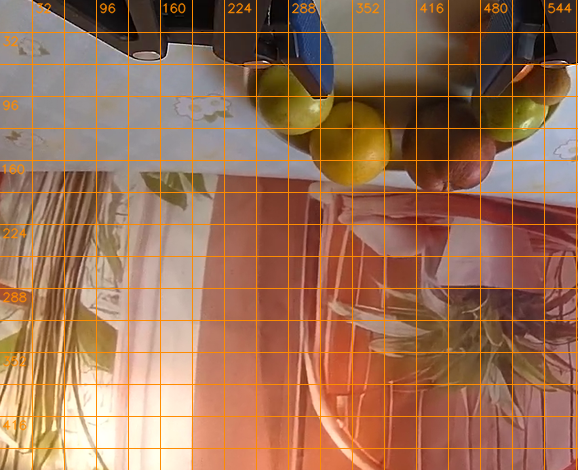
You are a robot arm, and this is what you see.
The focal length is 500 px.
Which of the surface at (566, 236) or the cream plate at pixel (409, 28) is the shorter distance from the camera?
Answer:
the cream plate at pixel (409, 28)
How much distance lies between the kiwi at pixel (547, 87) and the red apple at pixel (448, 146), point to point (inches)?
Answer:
3 inches
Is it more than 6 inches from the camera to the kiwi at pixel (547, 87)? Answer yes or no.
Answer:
yes
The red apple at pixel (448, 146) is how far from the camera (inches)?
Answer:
12 inches
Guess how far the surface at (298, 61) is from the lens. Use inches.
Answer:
4 inches
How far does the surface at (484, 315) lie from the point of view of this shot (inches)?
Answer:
21 inches
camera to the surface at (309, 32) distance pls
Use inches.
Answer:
4 inches
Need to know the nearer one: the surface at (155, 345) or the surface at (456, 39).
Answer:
the surface at (456, 39)
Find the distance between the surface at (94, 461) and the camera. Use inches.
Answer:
19 inches
